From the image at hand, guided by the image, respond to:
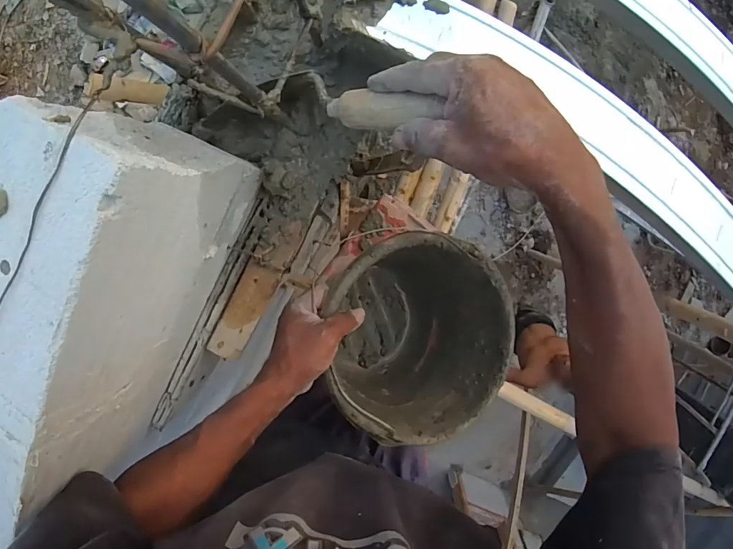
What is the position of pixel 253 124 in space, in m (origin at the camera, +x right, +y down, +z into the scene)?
(-0.111, -0.153, 0.415)

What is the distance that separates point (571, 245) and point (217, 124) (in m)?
0.353

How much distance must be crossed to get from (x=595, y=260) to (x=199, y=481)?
372mm

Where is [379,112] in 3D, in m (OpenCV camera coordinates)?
(0.013, -0.118, 0.309)

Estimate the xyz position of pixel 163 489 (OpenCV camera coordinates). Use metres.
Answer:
(-0.171, 0.200, 0.332)

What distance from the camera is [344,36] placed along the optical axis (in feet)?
1.107

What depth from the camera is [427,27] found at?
1.084 feet

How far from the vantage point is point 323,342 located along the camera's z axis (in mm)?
428

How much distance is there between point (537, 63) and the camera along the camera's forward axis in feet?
1.095

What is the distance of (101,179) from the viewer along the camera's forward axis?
0.169 meters

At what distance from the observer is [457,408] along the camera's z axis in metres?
0.591

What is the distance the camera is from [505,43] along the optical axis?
1.092 feet

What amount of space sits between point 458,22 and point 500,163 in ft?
0.559

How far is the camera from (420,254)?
2.106 ft

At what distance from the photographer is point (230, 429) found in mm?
398
